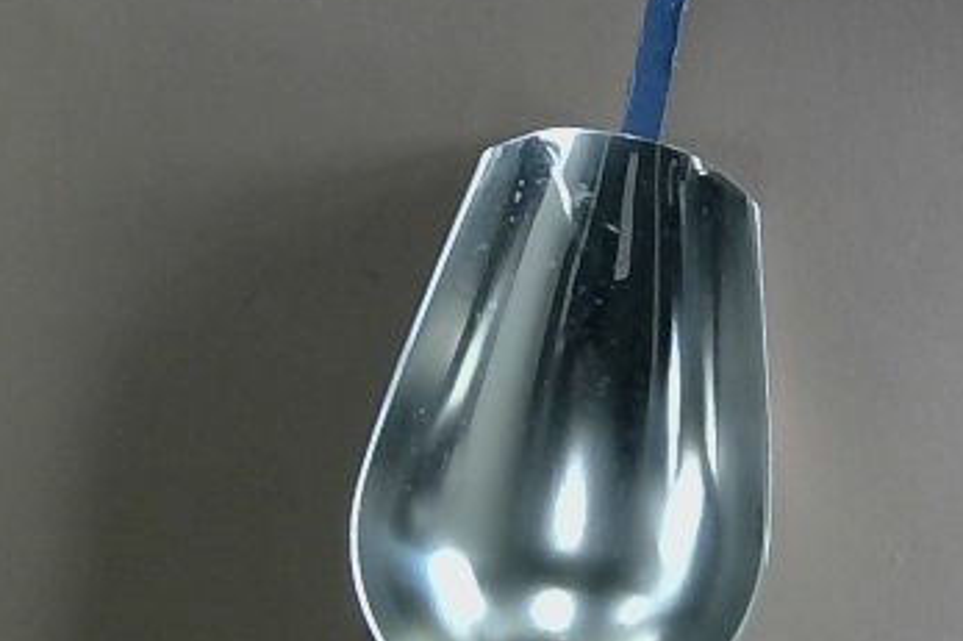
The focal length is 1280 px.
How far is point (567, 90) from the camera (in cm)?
33.9
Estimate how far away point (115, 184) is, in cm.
33.9
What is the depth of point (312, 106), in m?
0.339
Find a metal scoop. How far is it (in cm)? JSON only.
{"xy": [561, 500], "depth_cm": 31.4}
